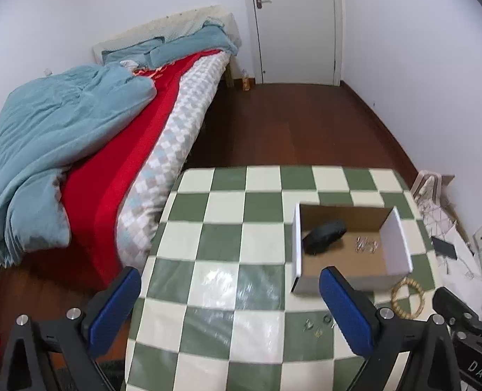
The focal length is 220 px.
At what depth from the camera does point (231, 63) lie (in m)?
1.954

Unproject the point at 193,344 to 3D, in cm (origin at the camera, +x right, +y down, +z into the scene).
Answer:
(-6.8, 22.1, 25.6)

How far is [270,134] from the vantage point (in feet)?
4.587

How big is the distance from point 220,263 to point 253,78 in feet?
7.316

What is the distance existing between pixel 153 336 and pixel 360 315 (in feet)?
1.056

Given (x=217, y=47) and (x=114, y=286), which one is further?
(x=217, y=47)

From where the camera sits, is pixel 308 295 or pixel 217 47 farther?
pixel 217 47

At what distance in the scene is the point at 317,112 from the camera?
159.2 cm

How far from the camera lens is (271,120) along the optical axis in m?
1.530

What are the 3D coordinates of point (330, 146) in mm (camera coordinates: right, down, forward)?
(573, -317, 1266)

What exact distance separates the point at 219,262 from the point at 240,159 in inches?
37.52

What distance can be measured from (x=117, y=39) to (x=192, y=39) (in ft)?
3.215

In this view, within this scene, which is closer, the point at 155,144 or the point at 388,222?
the point at 388,222

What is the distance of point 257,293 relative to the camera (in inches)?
12.08

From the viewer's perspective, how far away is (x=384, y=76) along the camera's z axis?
1143 mm

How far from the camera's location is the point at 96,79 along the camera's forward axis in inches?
27.43

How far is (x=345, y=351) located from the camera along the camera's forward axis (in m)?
0.224
